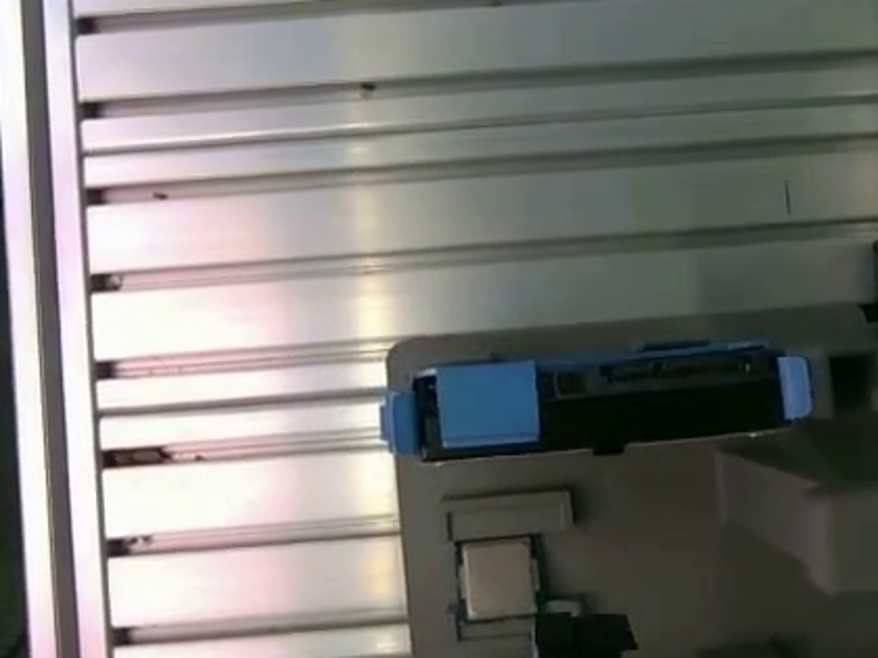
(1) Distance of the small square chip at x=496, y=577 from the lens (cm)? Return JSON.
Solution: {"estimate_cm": 35.6}
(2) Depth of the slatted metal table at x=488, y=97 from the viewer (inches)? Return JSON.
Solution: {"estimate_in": 15.1}
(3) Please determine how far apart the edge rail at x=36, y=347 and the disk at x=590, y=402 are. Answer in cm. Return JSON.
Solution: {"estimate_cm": 28.1}
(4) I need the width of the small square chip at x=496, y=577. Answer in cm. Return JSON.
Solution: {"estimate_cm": 3.2}
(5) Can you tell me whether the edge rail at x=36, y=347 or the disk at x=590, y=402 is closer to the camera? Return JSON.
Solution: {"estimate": "disk"}
